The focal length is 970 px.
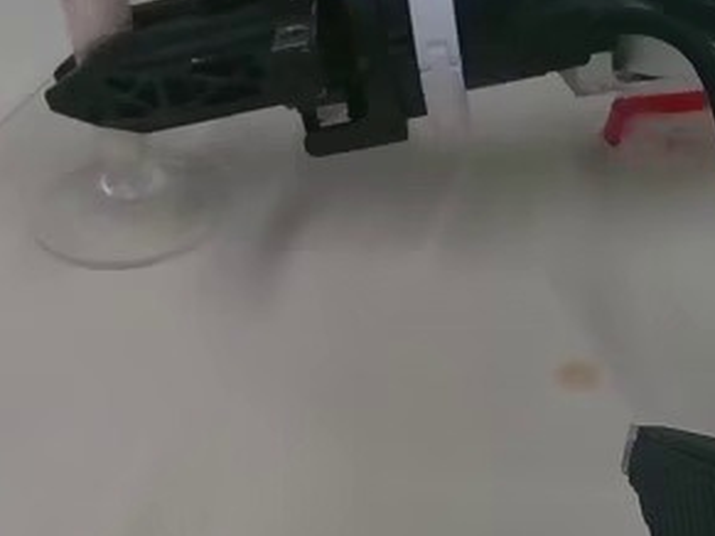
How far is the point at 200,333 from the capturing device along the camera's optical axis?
0.836 ft

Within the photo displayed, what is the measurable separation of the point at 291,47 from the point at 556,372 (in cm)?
9.9

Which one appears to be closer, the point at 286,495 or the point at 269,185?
the point at 286,495

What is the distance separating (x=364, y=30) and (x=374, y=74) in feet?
0.037

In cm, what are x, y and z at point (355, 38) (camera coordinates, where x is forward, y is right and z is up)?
(24.2, -0.1, 5.5)

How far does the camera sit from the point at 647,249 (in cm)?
26.9

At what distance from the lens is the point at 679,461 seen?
97 millimetres

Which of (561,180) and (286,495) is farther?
(561,180)

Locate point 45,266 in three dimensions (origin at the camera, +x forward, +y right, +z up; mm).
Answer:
(282, -93, 1)

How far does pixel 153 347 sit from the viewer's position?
0.251 m

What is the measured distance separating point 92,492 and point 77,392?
3.5 cm

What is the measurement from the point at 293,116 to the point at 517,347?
0.443ft

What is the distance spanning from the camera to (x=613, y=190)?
29.1 centimetres

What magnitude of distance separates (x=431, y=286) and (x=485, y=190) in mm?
47

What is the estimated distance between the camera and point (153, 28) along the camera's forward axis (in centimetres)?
25.5

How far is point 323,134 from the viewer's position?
0.852 feet

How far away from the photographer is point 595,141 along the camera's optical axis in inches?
12.33

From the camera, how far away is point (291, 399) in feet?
0.765

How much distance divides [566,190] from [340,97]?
0.080 m

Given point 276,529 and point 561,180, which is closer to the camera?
point 276,529

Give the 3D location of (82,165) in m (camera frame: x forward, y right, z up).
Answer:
(0.325, -0.093, 0.035)
